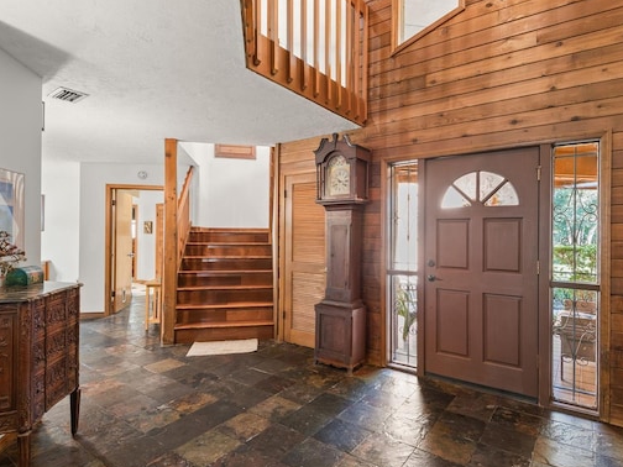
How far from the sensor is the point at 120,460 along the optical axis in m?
2.02

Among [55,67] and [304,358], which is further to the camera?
[304,358]

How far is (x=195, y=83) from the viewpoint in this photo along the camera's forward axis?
260 centimetres

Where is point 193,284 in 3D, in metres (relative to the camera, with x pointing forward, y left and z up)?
(4.57, 1.52, -0.66)

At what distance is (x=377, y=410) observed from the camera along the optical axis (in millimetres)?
2537

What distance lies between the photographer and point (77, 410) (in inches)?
89.9

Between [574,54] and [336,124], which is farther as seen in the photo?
[336,124]

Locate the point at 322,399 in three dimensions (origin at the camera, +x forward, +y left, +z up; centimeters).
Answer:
(272, -9, -130)

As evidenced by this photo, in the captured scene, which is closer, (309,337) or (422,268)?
(422,268)

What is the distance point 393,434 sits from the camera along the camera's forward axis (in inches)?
87.7

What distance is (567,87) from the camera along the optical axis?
243 centimetres

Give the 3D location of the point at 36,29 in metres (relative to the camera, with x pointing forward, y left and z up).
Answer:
(1.96, 1.50, 1.12)

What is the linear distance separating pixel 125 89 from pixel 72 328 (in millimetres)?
1766

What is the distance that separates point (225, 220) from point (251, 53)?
4.50 meters

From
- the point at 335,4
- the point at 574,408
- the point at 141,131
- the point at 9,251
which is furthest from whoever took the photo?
the point at 141,131

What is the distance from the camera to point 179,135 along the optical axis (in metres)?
3.97

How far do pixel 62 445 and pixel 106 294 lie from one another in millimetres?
3569

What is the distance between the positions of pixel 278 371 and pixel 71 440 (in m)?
1.59

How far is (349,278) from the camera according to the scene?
330 cm

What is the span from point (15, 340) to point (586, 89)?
3.81 m

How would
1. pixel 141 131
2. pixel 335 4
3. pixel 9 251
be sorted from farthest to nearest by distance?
pixel 141 131 > pixel 335 4 > pixel 9 251

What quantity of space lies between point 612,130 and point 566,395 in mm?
1939

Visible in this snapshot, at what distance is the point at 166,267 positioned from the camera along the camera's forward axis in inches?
163
